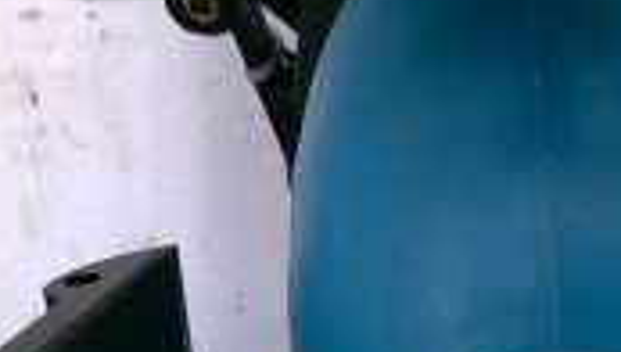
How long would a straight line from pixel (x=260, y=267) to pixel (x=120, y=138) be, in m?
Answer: 0.073 meters.
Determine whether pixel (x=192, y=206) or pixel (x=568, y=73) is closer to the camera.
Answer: Pixel (x=568, y=73).
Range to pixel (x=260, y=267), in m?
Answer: 0.330 meters.
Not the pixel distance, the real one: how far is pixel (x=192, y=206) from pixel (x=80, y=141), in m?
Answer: 0.049 meters.
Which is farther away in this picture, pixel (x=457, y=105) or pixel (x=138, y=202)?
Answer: Pixel (x=138, y=202).
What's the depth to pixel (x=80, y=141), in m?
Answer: 0.336 meters.
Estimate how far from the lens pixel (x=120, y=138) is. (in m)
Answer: 0.332 meters.
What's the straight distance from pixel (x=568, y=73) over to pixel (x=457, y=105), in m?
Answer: 0.012 meters.
